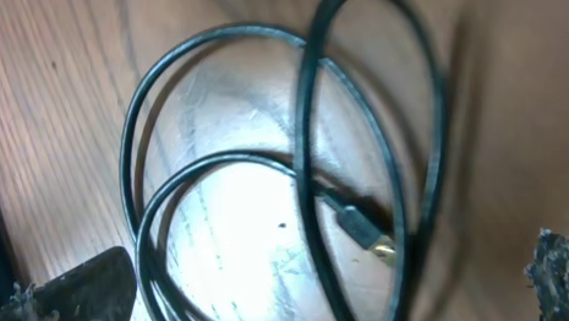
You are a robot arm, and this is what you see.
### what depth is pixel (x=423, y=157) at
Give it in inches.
6.4

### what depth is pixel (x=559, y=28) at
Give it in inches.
5.6

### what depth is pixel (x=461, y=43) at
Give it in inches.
6.1

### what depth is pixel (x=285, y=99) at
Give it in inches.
7.4

